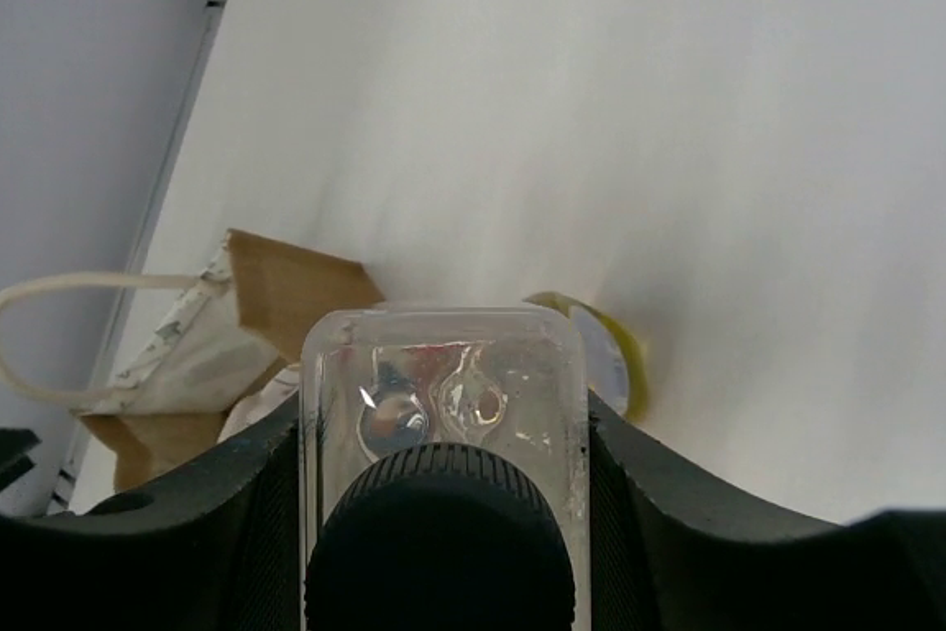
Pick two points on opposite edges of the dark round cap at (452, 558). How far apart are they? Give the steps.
Actual size ≈ 3.5 cm
Edges: (311, 558), (569, 558)
Size in pixels = 569 - 311 = 258 px
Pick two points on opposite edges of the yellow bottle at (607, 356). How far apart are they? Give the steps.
Actual size ≈ 9.9 cm
Edges: (562, 294), (646, 408)
Size in pixels = sqrt((646 - 562)^2 + (408 - 294)^2) = 142 px
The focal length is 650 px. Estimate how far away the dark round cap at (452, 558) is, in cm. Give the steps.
Depth = focal length * actual size / size in pixels = 650 * 3.5 / 258 = 8.8 cm
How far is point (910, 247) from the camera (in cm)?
39.1
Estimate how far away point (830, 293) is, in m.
0.408
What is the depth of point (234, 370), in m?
0.575
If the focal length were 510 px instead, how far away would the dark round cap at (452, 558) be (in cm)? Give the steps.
Depth = focal length * actual size / size in pixels = 510 * 3.5 / 258 = 6.9 cm
